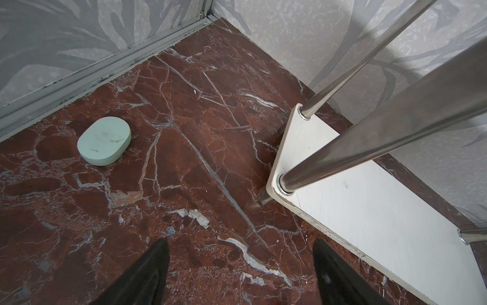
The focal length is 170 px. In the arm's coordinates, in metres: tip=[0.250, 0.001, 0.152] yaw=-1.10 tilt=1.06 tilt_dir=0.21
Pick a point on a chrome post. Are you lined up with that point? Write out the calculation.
Chrome post: at (445, 98)
Spot straight below the gripper: (189, 257)
Gap right in the picture ~ 0.099 m
Gap up in the picture ~ 0.074 m
Picture right, in the arm's axes = (cos(yaw), sin(yaw)) = (cos(-1.10), sin(-1.10)) = (0.454, -0.891)
Picture up, in the arm's axes = (-sin(yaw), cos(yaw)) = (0.891, 0.454)
Move = gap right * picture right + gap up * picture up = 0.099 * (0.454, -0.891) + 0.074 * (0.891, 0.454) = (0.111, -0.055) m
Target = tip + move = (0.250, 0.001) + (0.111, -0.055) = (0.361, -0.054) m
Length of the move = sqrt(0.111**2 + (-0.055)**2) = 0.124 m
Lined up (within 0.02 m)? 0.124 >= 0.02, so no
